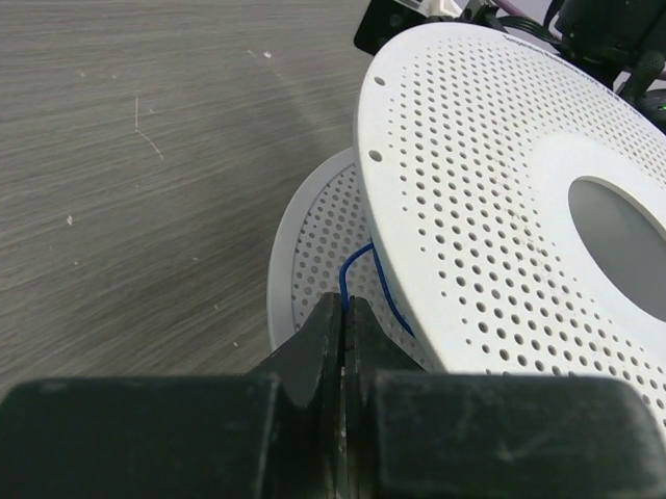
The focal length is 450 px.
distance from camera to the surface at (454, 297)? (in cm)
Close to 9.4 cm.
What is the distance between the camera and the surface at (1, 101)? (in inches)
About 11.2 in from the camera.
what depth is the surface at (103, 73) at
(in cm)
That's 33.5 cm.
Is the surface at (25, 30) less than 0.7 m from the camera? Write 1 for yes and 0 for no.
1
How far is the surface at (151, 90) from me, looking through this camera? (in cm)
Approximately 35.0 cm.
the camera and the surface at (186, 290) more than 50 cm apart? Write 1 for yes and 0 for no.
0
